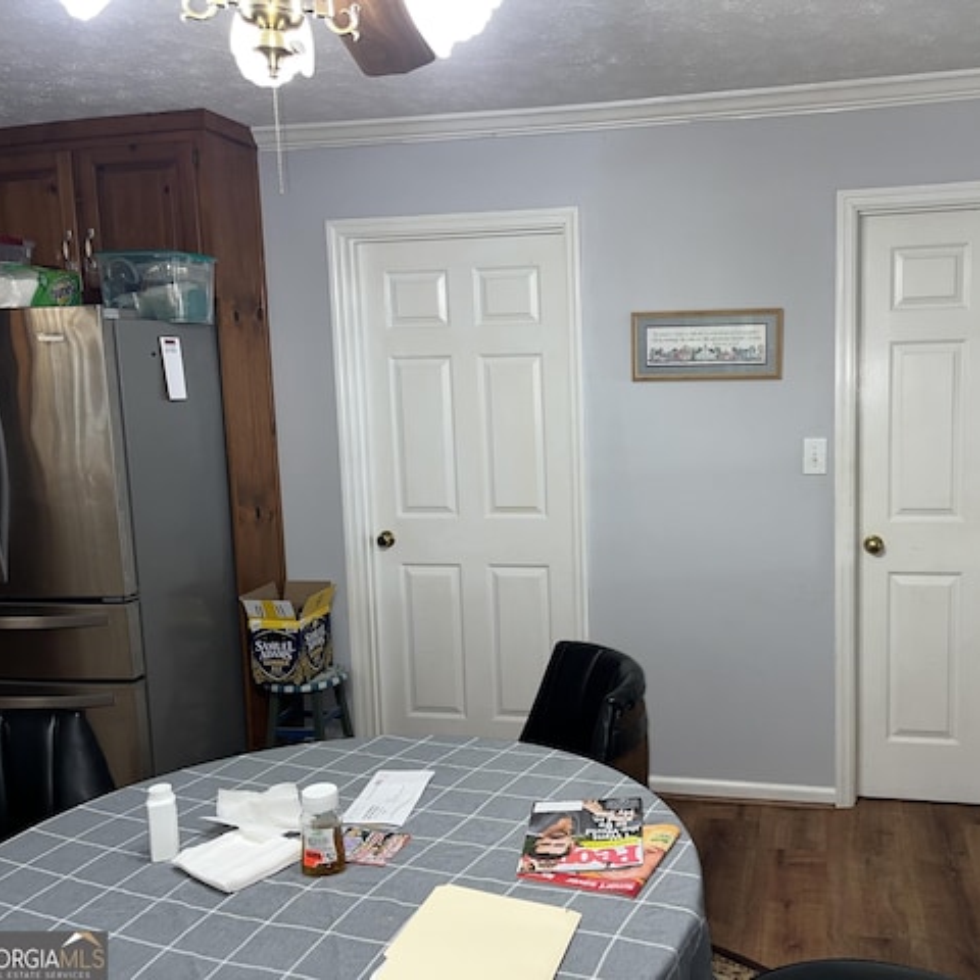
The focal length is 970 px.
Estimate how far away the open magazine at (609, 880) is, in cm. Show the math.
Opposite edges: (523, 879), (675, 825)
Physical size: about 25.5 cm
Apparent size = sqrt((675 - 523)^2 + (879 - 825)^2) = 161 px
Depth = focal length * physical size / apparent size = 970 * 25.5 / 161 = 153.6 cm
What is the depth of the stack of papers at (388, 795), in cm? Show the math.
Opposite edges: (344, 822), (434, 771)
Physical size: about 19.5 cm
Apparent size = sqrt((434 - 344)^2 + (822 - 771)^2) = 103 px
Depth = focal length * physical size / apparent size = 970 * 19.5 / 103 = 183.6 cm
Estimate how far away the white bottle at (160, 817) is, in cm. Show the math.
Opposite edges: (160, 782), (165, 862)
Physical size: about 13.2 cm
Apparent size = sqrt((165 - 160)^2 + (862 - 782)^2) = 80 px
Depth = focal length * physical size / apparent size = 970 * 13.2 / 80 = 160.1 cm
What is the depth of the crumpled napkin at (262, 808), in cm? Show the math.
Opposite edges: (216, 808), (301, 808)
Physical size: about 15.4 cm
Apparent size = 301 - 216 = 85 px
Depth = focal length * physical size / apparent size = 970 * 15.4 / 85 = 175.7 cm
